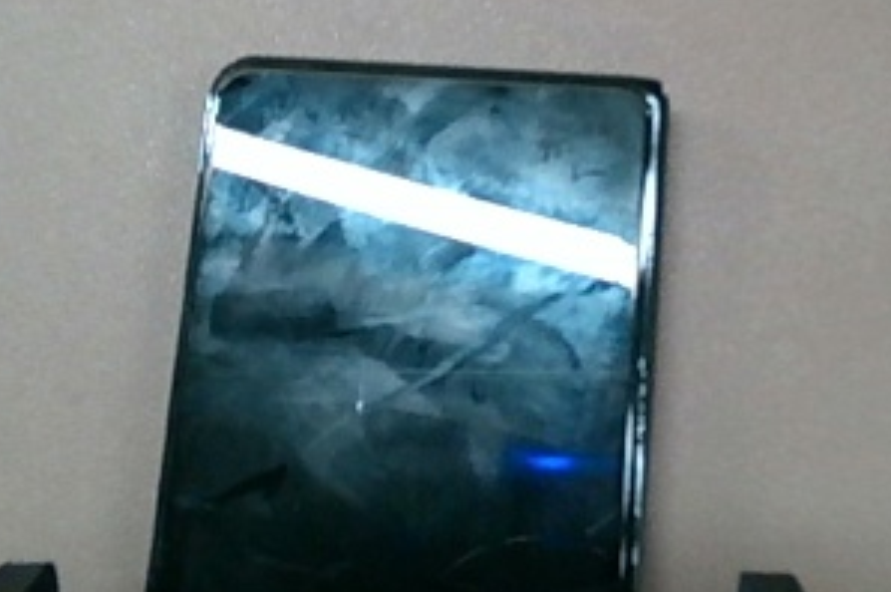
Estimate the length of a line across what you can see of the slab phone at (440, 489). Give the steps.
Actual size ≈ 7.1 cm
Endpoints: (162, 473), (640, 502)
Apparent size = √((640 − 162)² + (502 − 473)²) = 479 px
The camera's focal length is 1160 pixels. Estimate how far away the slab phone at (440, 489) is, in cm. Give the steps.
Distance = focal length × actual size ÷ apparent size = 1160 × 7.1 ÷ 479 = 17.2 cm
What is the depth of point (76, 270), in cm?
19.1
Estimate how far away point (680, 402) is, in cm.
18.2
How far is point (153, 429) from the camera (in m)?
0.19
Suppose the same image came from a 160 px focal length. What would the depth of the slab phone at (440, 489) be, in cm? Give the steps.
Distance = focal length × actual size ÷ apparent size = 160 × 7.1 ÷ 479 = 2.4 cm
